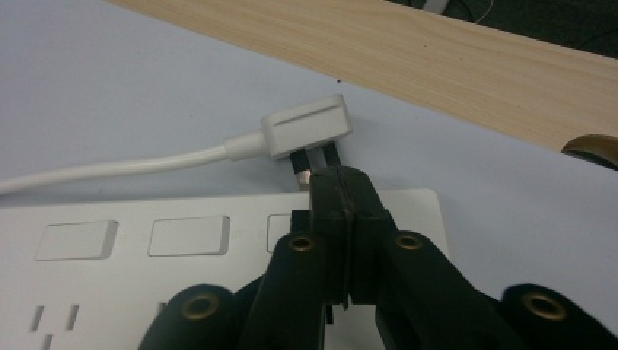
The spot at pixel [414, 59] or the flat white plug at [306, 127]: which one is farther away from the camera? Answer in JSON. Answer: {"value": "spot at pixel [414, 59]"}
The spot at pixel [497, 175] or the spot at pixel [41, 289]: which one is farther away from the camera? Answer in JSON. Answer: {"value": "spot at pixel [497, 175]"}
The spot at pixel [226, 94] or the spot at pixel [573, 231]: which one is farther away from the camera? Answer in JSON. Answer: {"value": "spot at pixel [226, 94]"}
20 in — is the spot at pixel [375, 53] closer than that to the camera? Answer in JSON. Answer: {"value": true}
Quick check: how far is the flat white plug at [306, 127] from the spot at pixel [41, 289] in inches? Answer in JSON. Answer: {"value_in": 4.5}
